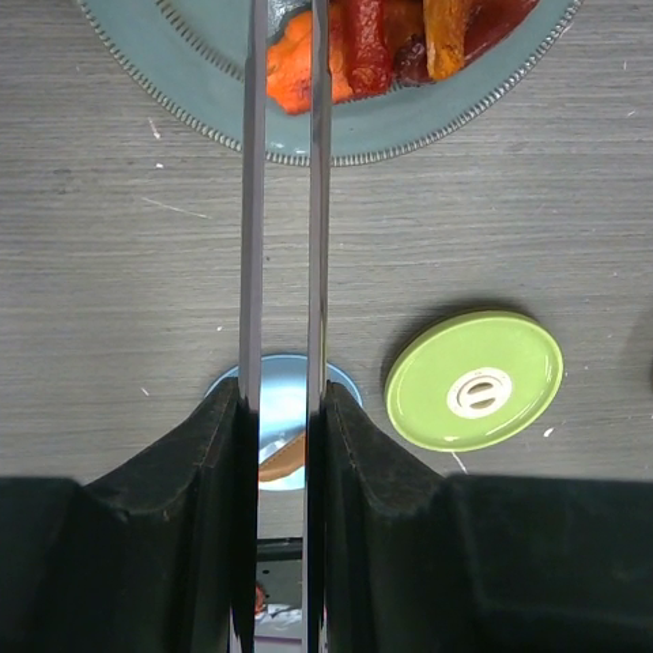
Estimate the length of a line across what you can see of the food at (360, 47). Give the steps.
Physical size ≈ 1.5 cm
Opposite edges: (346, 49), (385, 44)
Size in the image = √((385 - 346)² + (49 - 44)²) = 39 px
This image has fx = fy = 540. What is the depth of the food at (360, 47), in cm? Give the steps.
Distance from the camera = focal length × physical size / size in the image = 540 × 1.5 / 39 = 20.8 cm
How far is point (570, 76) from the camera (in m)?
0.252
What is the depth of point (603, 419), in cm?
39.4
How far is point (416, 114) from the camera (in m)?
0.238
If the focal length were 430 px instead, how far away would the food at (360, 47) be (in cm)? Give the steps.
Distance from the camera = focal length × physical size / size in the image = 430 × 1.5 / 39 = 16.5 cm
